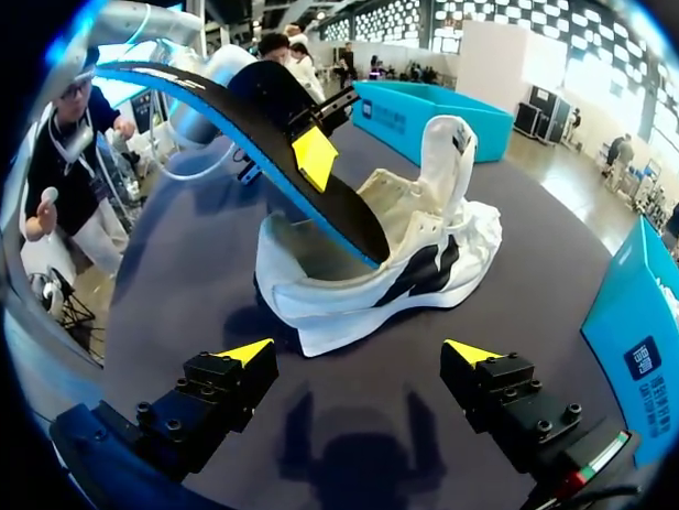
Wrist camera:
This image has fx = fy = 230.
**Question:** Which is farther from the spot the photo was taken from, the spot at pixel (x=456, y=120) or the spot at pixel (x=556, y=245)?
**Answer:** the spot at pixel (x=556, y=245)

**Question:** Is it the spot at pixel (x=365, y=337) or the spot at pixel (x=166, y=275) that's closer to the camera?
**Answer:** the spot at pixel (x=365, y=337)

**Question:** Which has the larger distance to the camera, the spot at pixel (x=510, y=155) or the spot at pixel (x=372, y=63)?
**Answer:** the spot at pixel (x=372, y=63)

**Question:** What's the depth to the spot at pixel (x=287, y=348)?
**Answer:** about 20.8cm

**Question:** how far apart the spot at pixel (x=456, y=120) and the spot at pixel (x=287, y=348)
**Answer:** about 25.4cm

